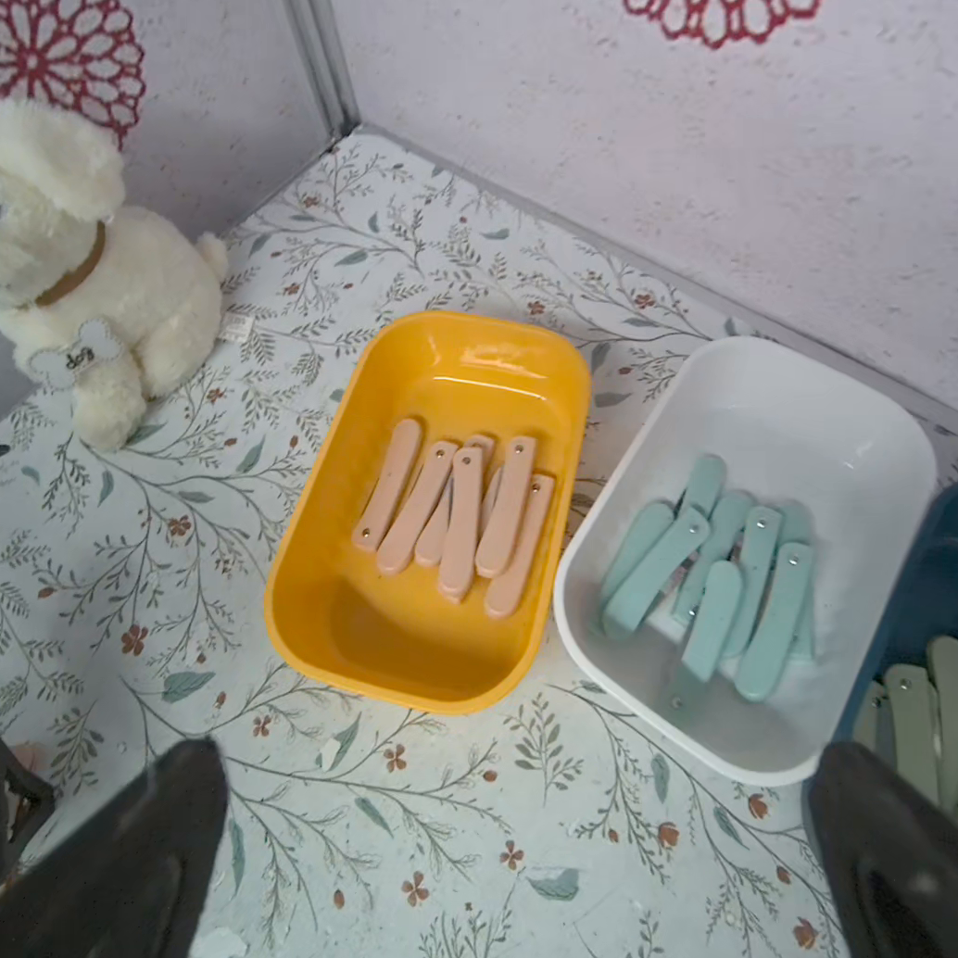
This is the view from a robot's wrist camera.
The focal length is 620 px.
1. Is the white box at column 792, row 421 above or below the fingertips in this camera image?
Above.
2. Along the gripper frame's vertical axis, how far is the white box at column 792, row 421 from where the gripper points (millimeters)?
Down 114 mm.
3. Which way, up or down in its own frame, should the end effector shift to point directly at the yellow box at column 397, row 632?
Down.
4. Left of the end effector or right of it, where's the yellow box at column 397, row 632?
Left.
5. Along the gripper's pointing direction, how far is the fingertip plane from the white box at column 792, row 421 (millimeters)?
Around 351 mm.
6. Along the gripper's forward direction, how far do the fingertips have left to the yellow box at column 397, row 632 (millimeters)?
Around 248 mm.
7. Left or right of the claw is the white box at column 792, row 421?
Right.
